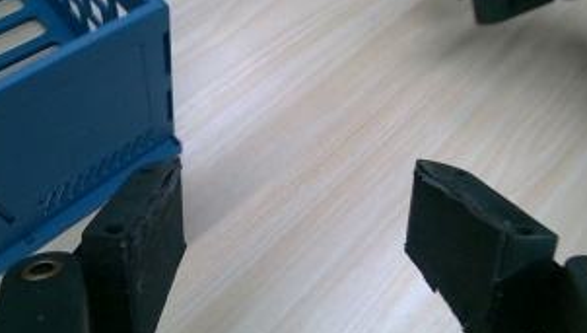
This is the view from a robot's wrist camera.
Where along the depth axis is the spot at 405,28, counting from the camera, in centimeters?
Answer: Roughly 30 cm from the viewpoint.
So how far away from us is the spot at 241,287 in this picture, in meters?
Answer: 0.20 m from the camera.
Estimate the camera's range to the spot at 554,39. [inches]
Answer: It's roughly 13 in from the lens.
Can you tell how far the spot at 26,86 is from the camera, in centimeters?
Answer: Around 12 cm.
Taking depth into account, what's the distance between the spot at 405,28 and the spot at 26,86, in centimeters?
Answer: They're about 25 cm apart.
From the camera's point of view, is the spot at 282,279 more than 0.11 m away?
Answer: yes
